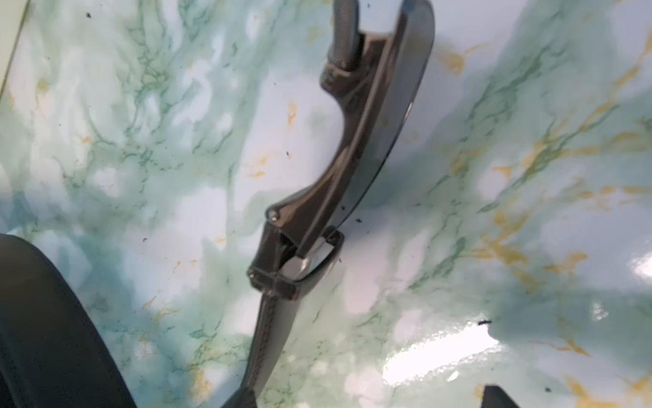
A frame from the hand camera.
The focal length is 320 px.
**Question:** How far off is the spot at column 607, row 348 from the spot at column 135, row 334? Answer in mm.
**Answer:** 245

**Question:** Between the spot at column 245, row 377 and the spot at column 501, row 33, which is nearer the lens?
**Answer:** spot at column 501, row 33

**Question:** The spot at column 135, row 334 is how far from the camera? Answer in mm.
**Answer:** 213

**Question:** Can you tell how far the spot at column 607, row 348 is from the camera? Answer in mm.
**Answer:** 88

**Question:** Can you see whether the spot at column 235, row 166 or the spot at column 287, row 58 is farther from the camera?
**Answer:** spot at column 235, row 166

